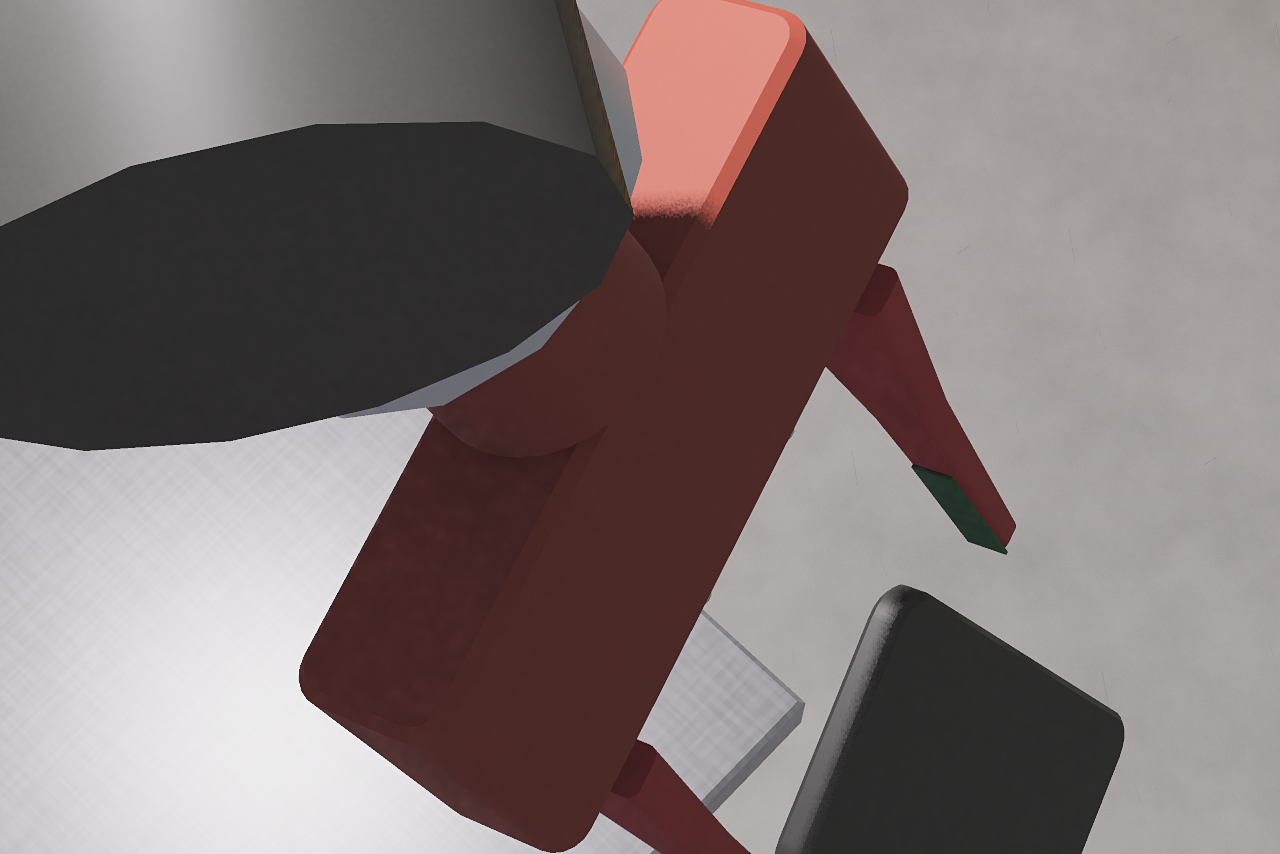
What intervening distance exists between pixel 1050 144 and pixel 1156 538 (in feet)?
0.800

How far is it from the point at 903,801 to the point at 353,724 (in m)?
0.197

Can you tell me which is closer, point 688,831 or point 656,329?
point 656,329

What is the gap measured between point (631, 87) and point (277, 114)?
18.3 cm

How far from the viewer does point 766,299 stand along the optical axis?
55.7 centimetres

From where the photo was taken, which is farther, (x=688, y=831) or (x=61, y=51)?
(x=688, y=831)

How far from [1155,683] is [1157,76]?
14.42 inches

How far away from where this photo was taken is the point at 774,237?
0.554 m

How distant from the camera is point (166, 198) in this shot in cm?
38.3

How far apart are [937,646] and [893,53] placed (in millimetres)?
1228

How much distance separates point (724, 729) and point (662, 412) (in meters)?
0.544

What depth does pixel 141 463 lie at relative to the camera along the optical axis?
1104 mm

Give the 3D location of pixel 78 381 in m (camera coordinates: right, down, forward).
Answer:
(-0.075, -0.006, 0.428)

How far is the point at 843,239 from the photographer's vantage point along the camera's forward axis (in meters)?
0.574

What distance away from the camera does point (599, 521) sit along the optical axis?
0.533 meters

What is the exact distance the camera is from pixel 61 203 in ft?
1.238

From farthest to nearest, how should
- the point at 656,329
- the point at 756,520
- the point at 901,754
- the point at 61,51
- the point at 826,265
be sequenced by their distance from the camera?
the point at 756,520, the point at 901,754, the point at 826,265, the point at 656,329, the point at 61,51

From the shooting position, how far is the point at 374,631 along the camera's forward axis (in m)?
0.525

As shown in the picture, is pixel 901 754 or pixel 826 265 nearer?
pixel 826 265

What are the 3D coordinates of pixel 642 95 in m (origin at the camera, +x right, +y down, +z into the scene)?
(0.000, -0.057, 0.551)

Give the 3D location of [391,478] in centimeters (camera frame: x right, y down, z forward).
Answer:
(-8.5, 1.8, 110.3)

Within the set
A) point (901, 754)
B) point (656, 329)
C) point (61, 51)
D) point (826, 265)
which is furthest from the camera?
point (901, 754)

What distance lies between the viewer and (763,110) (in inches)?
21.29
